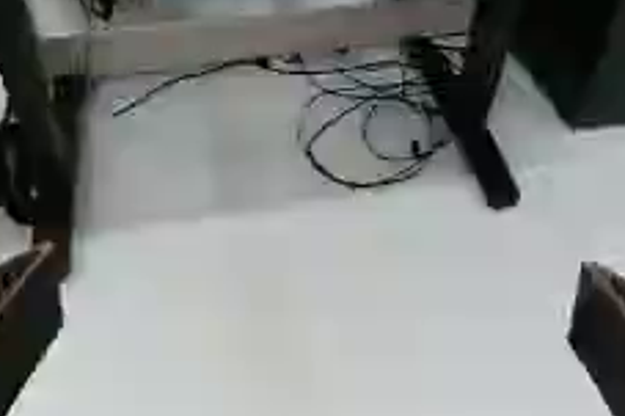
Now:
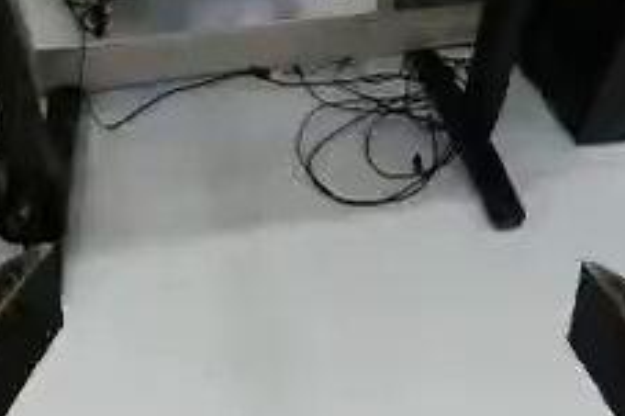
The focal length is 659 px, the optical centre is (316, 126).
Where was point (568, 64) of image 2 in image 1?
[560, 51]
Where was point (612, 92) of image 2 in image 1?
[604, 78]
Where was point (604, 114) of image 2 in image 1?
[596, 100]
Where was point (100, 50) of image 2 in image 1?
[106, 38]
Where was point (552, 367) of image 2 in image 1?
[545, 338]
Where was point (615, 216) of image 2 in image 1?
[607, 196]
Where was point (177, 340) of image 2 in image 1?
[184, 314]
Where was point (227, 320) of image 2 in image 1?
[231, 296]
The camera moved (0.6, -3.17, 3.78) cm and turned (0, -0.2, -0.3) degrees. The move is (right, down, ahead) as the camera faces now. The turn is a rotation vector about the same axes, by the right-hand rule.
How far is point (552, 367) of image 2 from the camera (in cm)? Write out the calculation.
Same point in image 1: (545, 338)
Lens distortion: small
With the camera's turn undone = (545, 338) rotated by (0, 0.2, 0.3) degrees = (546, 339)
Shift in y = 339 - 367 = -28 px
Pixels from centre = 339 - 126 = 213 px
Depth = (focal length * move down - pixels from centre * move ahead) / shift = (659 * (-3.17) - 213 * 3.78) / (-28) = (-2089.03 - 805.14) / (-28) = -2894.17 / (-28) = 103.4 cm
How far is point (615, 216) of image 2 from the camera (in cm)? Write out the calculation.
Same point in image 1: (607, 196)
Lens distortion: small
With the camera's turn undone = (607, 196) rotated by (0, 0.2, 0.3) degrees = (609, 198)
Shift in y = 198 - 216 = -18 px
Pixels from centre = 198 - 126 = 72 px
Depth = (focal length * move down - pixels from centre * move ahead) / shift = (659 * (-3.17) - 72 * 3.78) / (-18) = (-2089.03 - 272.16) / (-18) = -2361.19 / (-18) = 131.2 cm
